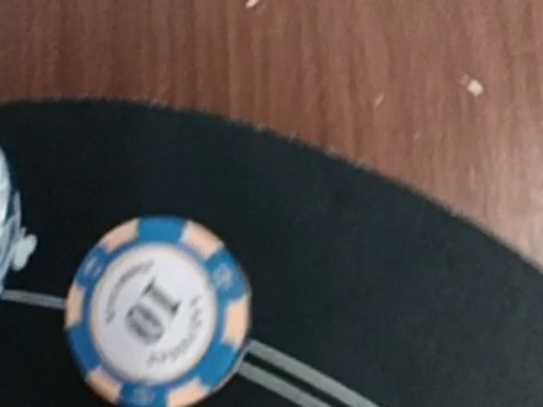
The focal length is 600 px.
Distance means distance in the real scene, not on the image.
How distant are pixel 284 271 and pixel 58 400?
62 millimetres

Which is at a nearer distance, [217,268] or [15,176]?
[217,268]

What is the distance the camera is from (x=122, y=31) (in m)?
0.152

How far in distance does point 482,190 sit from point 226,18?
0.245 feet

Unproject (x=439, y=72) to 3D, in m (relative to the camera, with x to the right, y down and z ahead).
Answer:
(0.038, -0.031, 0.134)

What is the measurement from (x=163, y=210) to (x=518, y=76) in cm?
8.7

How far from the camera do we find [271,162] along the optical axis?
0.439 feet

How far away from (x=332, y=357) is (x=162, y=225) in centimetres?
4.5

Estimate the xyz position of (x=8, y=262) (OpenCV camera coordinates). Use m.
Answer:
(-0.065, 0.013, 0.139)

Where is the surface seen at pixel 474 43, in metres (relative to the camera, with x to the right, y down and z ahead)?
(0.047, -0.039, 0.134)

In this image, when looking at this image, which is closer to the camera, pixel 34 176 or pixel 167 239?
pixel 167 239

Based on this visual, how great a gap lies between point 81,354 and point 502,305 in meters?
0.089

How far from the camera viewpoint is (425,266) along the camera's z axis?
123 millimetres

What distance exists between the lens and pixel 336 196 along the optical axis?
0.130 m

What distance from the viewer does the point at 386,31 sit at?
139 mm

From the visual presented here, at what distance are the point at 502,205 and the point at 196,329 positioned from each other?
70 mm

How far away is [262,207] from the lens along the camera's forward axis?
13.2cm

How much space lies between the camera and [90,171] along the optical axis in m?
0.141

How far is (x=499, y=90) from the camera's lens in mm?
131

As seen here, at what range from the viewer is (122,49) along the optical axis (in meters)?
0.151
